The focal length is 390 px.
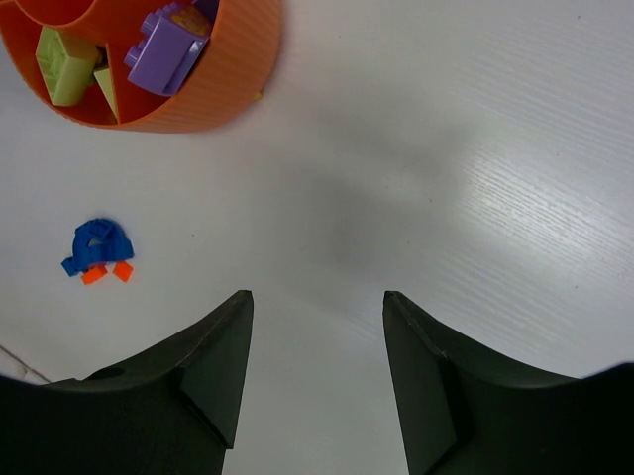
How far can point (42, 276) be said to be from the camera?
1.233 ft

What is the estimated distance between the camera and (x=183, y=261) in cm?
32.6

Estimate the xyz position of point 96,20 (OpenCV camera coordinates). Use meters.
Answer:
(-0.107, -0.104, 0.181)

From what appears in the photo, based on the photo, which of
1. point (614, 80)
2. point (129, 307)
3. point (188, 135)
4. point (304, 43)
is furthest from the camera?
point (129, 307)

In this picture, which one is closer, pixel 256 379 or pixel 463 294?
pixel 463 294

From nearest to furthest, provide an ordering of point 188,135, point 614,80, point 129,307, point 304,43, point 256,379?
point 614,80 < point 304,43 < point 188,135 < point 256,379 < point 129,307

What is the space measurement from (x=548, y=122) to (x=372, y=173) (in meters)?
0.11

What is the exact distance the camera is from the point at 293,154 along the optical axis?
0.28 m

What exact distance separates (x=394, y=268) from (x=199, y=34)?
0.609ft

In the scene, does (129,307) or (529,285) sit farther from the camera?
(129,307)

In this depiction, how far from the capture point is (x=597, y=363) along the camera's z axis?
24.9 cm

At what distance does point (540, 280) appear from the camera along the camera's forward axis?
25.1cm

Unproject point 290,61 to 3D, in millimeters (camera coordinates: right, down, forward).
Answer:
(-23, -125, 269)

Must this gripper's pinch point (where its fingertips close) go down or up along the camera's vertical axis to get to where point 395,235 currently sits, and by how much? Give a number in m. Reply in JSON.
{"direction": "up", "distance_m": 0.027}

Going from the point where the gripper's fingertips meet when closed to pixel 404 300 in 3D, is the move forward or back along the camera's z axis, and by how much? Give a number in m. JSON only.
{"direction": "back", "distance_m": 0.021}

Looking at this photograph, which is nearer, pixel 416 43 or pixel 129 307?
pixel 416 43

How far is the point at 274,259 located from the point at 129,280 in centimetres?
14.5

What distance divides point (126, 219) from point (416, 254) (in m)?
0.24

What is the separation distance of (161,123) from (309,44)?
0.12m

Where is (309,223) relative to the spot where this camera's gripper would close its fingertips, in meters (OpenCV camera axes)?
(-0.008, -0.036, 0.140)

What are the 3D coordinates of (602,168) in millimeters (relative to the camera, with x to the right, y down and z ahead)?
(166, -44, 229)

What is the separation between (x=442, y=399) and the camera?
0.08 m

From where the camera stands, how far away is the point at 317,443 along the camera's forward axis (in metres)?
0.32

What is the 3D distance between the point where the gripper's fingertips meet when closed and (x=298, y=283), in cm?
15.3

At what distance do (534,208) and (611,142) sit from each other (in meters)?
0.06

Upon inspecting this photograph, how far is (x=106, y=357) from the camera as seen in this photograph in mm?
373

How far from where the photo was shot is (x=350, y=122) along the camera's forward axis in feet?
0.87
